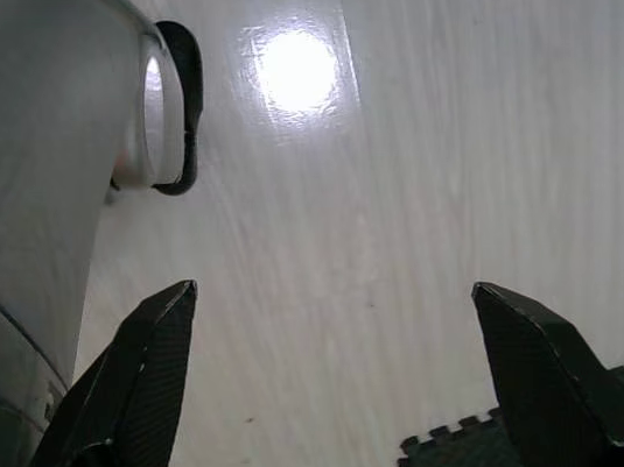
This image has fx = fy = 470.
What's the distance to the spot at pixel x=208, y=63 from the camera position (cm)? 53.3cm
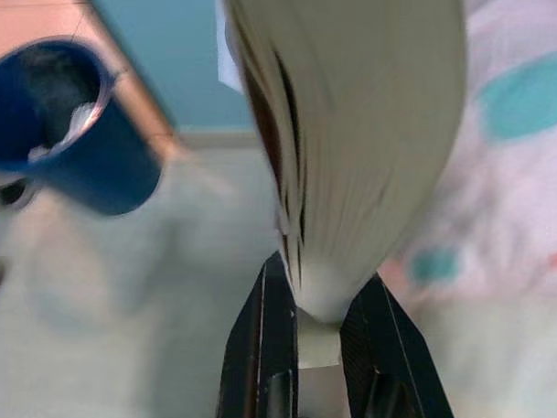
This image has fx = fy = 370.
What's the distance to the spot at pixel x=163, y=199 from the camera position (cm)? 89.1cm
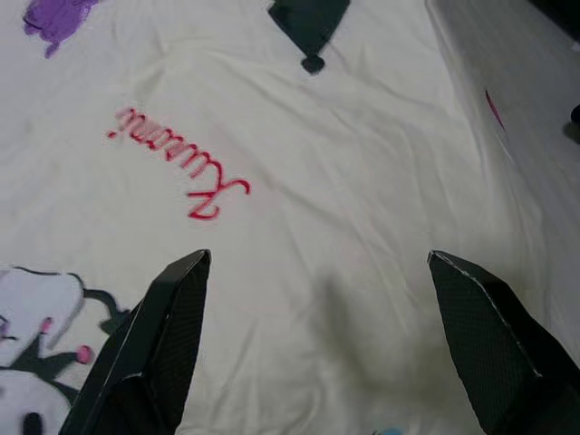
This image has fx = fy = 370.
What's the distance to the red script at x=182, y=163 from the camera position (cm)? 27.5cm
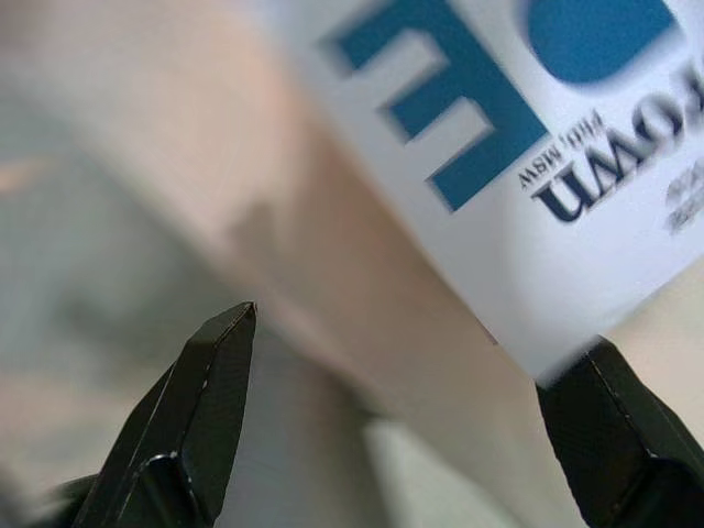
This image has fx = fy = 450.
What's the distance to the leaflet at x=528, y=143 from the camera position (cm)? 6.7cm
